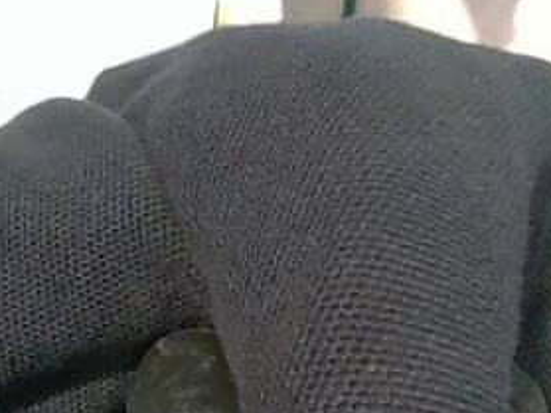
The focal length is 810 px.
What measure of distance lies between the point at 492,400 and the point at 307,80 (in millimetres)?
38

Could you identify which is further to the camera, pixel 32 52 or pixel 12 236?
pixel 32 52

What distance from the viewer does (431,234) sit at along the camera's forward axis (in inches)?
2.85

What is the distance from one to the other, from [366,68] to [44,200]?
0.129ft

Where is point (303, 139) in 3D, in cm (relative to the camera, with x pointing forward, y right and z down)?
(8.1, 0.3, -0.6)

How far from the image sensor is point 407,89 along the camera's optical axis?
8.5 centimetres

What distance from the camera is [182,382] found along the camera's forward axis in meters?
0.078

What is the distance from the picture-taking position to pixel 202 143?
0.296 ft

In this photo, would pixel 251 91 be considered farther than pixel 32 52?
No

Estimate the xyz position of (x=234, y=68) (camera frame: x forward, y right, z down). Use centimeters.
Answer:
(9.3, -0.5, -1.5)

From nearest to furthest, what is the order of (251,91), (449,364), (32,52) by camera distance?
(449,364) < (251,91) < (32,52)

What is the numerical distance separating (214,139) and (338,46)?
0.017 meters

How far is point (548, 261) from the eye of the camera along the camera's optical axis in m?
0.100

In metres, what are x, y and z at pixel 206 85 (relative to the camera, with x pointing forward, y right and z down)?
(0.094, -0.008, -0.014)

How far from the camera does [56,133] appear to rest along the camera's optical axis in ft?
0.337

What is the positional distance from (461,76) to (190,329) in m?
0.041

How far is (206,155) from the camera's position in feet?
0.293

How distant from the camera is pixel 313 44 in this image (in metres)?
0.091

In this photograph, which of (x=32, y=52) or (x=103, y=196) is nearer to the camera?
(x=103, y=196)

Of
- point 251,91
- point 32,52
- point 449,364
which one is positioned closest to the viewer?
point 449,364

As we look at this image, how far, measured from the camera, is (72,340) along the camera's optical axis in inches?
3.51

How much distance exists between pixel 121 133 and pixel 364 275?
1.75 inches
